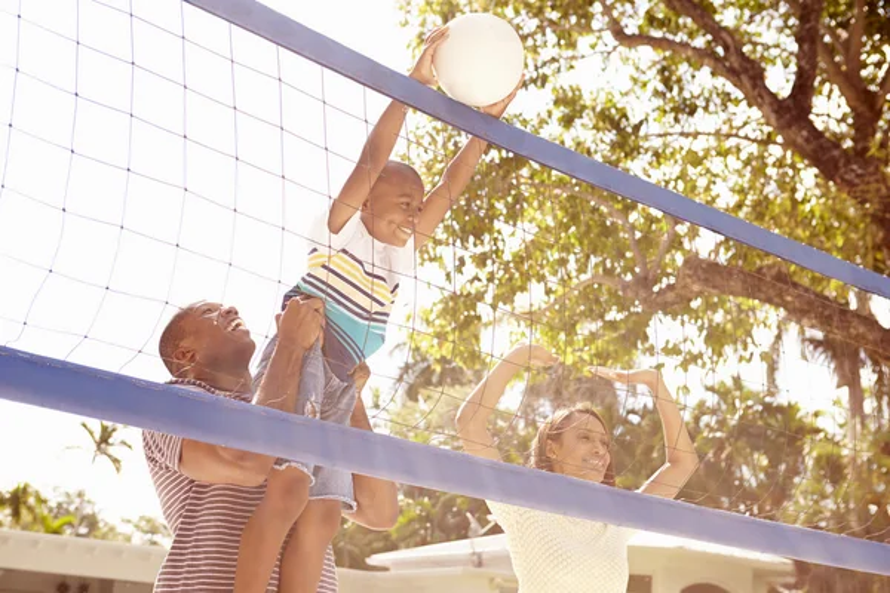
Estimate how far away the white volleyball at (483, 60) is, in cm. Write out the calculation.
Edge pixels: (478, 12), (478, 108)
Real span ≈ 25.8 cm
Span in the image = 108 - 12 = 96 px
Focal length ≈ 1150 px
Depth = focal length × real span / span in the image = 1150 × 25.8 / 96 = 309.1 cm
